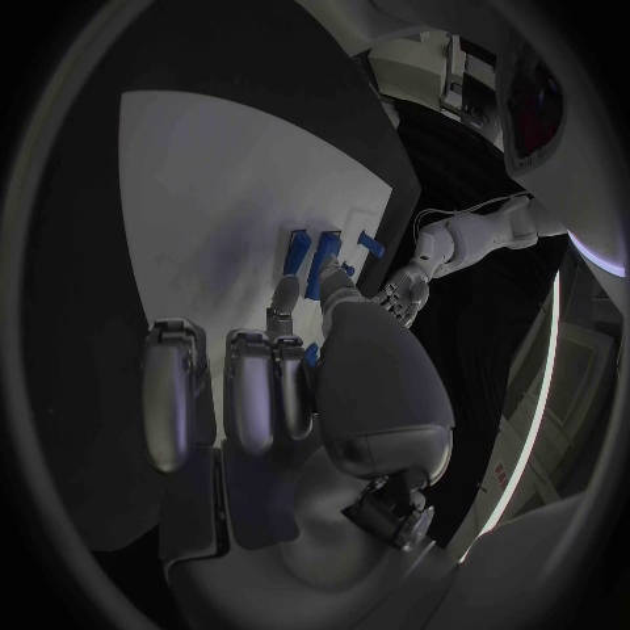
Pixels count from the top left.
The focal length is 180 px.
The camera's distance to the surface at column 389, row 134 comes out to 20.9 centimetres.
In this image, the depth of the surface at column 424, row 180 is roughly 99.9 centimetres.
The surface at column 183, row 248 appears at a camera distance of 9.4 centimetres.
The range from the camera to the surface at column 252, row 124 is 8.6 centimetres.
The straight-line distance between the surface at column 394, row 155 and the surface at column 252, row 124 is 29.1 centimetres.
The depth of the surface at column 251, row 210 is 12.2 centimetres.
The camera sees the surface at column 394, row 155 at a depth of 25.6 centimetres.
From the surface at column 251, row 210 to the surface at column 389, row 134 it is 25.4 centimetres.
